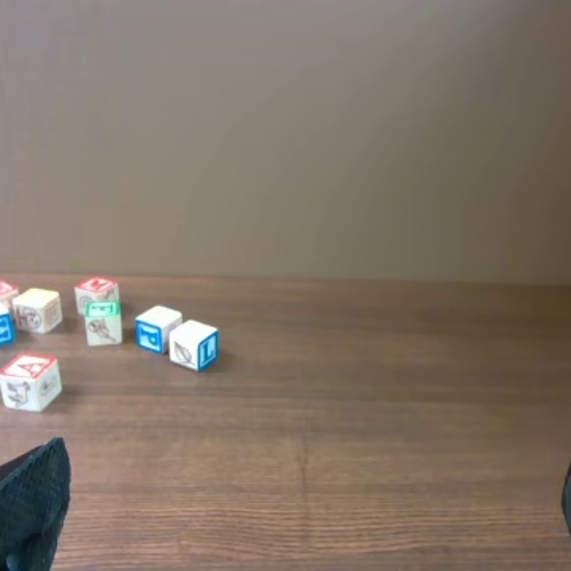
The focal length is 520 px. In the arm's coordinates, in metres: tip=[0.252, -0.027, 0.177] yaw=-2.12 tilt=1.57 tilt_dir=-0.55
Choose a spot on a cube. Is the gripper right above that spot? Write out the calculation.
Cube: at (30, 375)
Spot straight below the gripper: below the picture
Error right in the picture ≈ -0.196 m
Error up in the picture ≈ 0.239 m
Picture right, in the arm's axes = (cos(yaw), sin(yaw)) = (cos(-2.12), sin(-2.12)) = (-0.522, -0.853)
Picture up, in the arm's axes = (-sin(yaw), cos(yaw)) = (0.853, -0.522)
Move = error right × picture right + error up × picture up = -0.196 × (-0.522, -0.853) + 0.239 × (0.853, -0.522) = (0.306, 0.042) m
Target = tip + move = (0.252, -0.027) + (0.306, 0.042) = (0.558, 0.015) m
Distance to move = √(0.306² + 0.042²) = 0.309 m
Lined up (within 0.02 m)? 0.309 ≥ 0.02, so no
